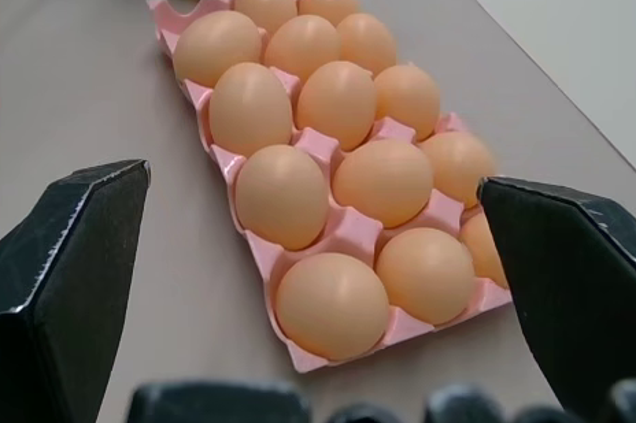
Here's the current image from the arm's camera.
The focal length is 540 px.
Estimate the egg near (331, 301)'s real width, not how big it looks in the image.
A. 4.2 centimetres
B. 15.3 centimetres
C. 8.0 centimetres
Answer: A
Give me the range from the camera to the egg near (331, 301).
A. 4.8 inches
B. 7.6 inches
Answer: B
